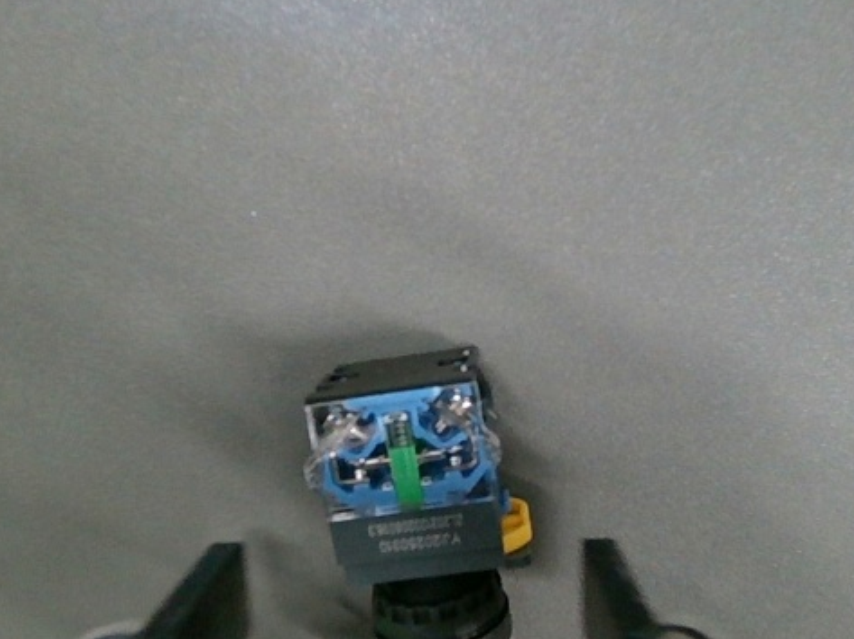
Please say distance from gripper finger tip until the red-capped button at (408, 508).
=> around 43 mm
